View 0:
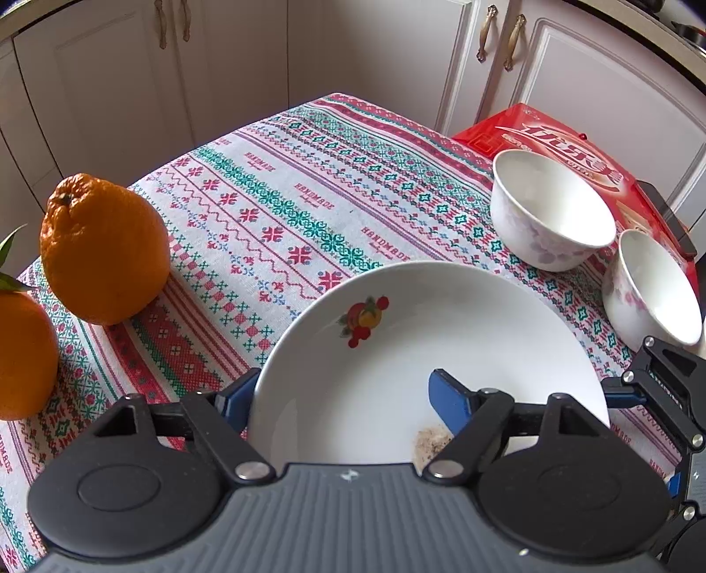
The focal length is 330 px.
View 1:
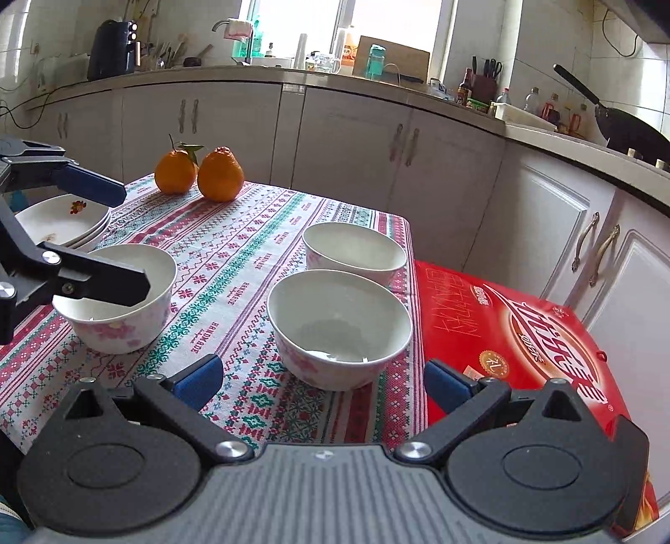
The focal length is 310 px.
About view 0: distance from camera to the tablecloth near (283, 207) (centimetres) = 24.0
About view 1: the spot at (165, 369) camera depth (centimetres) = 21.4
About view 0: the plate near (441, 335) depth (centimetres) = 16.8
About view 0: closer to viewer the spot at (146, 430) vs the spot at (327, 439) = spot at (146, 430)
